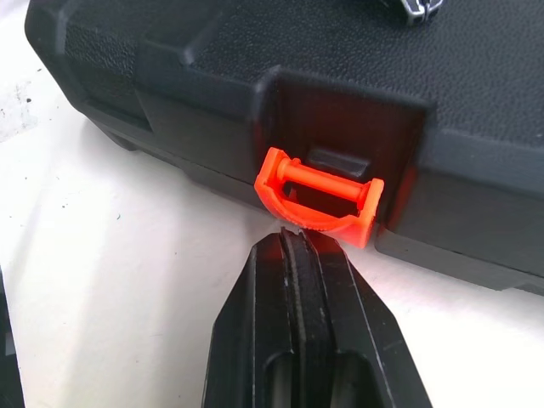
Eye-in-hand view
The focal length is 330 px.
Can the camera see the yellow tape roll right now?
No.
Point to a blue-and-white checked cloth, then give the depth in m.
This image doesn't seem to have a blue-and-white checked cloth in it.
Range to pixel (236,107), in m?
0.076 metres.
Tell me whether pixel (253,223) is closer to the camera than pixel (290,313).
No.
